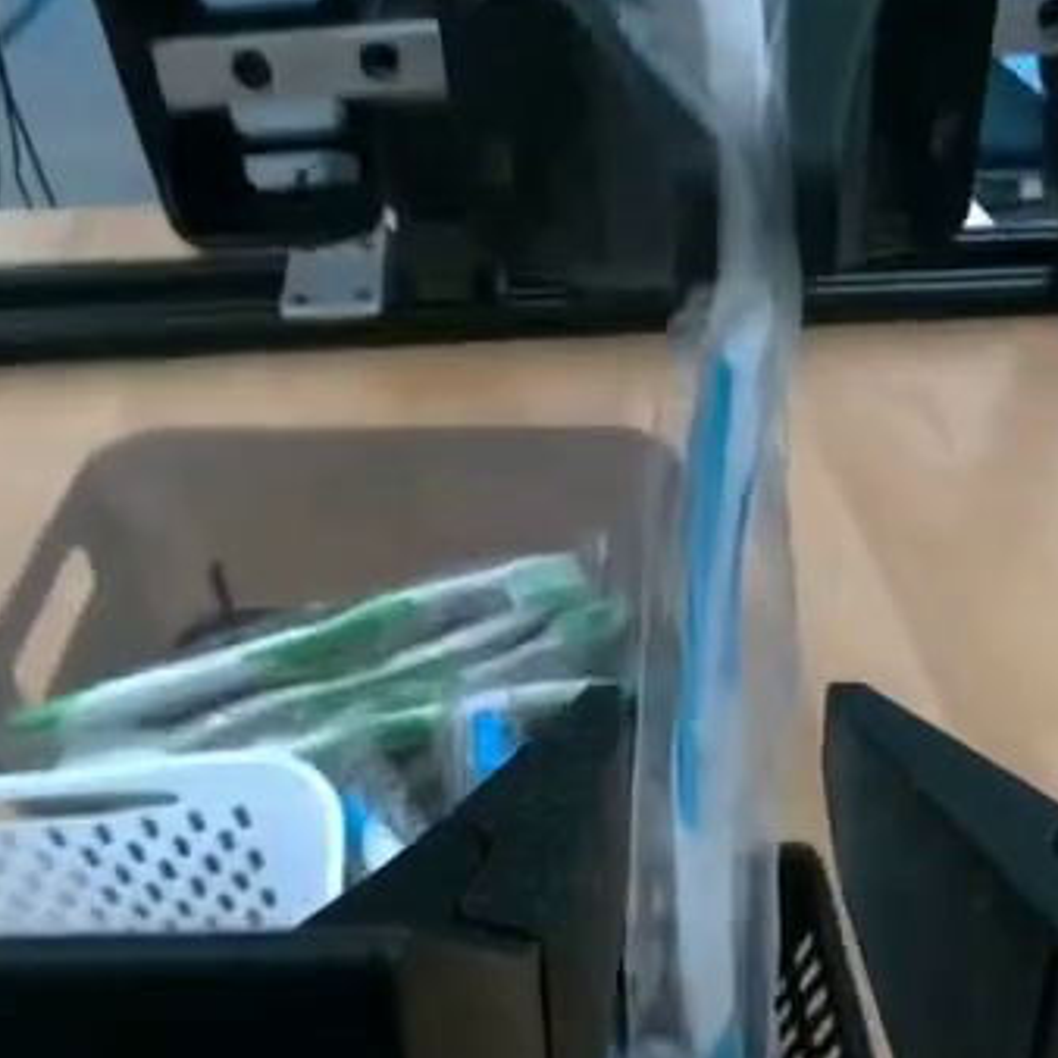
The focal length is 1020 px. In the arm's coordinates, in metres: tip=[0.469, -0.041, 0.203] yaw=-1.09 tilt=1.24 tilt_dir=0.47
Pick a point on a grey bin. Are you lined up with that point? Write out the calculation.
Grey bin: pixel (86, 580)
Going straight down, the gripper lands at: (715, 742)
Error right in the image ≈ -0.178 m
Error up in the image ≈ 0.169 m
Image right, in the arm's axes = (cos(yaw), sin(yaw)) = (cos(-1.09), sin(-1.09)) = (0.462, -0.887)
Image up, in the arm's axes = (-sin(yaw), cos(yaw)) = (0.887, 0.462)
Move = error right × image right + error up × image up = -0.178 × (0.462, -0.887) + 0.169 × (0.887, 0.462) = (0.068, 0.236) m
Goal = tip + move = (0.469, -0.041) + (0.068, 0.236) = (0.537, 0.195) m
Length of the move = √(0.068² + 0.236²) = 0.246 m
Lined up (within 0.02 m)? 0.246 ≥ 0.02, so no
